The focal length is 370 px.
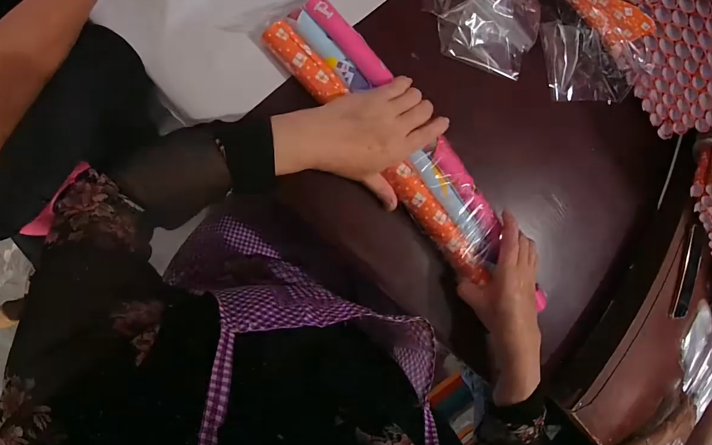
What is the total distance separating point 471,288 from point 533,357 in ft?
0.38

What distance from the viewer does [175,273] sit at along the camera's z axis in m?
0.50

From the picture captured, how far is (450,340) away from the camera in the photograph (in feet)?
1.44

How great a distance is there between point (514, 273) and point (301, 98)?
305mm

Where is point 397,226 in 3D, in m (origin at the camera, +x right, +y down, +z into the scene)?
(0.047, 0.005, 0.417)

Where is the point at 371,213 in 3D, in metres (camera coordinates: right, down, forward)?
(0.017, -0.010, 0.421)

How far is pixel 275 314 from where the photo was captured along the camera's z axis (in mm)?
284

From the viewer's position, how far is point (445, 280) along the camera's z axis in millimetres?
423

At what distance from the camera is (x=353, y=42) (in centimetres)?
36.0

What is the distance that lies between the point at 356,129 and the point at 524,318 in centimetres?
27.3

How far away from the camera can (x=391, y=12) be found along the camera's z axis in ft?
1.30

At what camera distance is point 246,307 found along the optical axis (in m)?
0.29

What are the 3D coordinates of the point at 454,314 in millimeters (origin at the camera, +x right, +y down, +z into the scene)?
(122, 113, 431)

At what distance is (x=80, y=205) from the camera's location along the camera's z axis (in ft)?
0.75

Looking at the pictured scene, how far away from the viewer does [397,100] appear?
355mm
